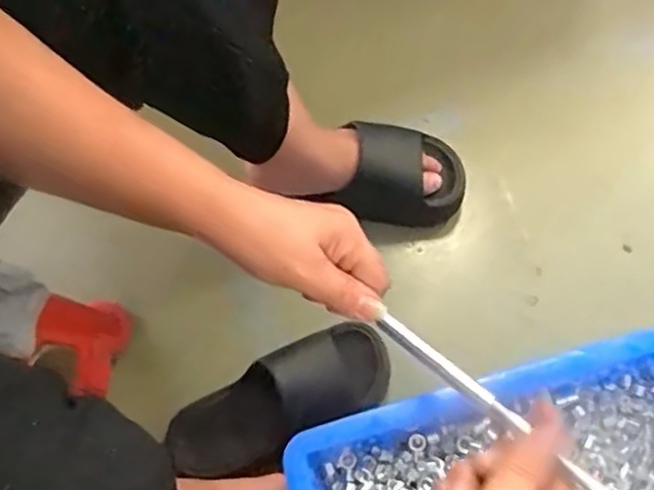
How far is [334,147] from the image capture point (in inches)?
27.67

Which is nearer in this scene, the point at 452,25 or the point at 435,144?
the point at 435,144

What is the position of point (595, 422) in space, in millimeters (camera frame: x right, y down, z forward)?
(201, 133, 454)

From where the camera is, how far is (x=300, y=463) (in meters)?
0.403

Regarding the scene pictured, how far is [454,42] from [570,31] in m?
0.161

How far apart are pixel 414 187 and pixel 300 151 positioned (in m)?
0.142

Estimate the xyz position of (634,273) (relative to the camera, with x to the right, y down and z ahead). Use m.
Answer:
(0.376, 0.035, 0.752)

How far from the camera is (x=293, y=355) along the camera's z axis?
65.8cm

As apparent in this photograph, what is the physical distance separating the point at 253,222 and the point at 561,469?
224 millimetres

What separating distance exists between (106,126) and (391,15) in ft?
1.947

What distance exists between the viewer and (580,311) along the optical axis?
733 millimetres

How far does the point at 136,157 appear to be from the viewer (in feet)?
1.294

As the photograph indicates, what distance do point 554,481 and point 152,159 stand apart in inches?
11.46

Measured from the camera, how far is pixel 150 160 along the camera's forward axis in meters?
0.394

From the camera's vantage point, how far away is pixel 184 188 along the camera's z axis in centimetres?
39.6

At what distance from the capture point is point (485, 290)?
77.1cm

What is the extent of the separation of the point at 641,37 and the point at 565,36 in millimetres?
102

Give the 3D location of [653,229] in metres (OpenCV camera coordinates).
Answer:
(0.408, -0.018, 0.771)

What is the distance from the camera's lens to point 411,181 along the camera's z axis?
0.739 m
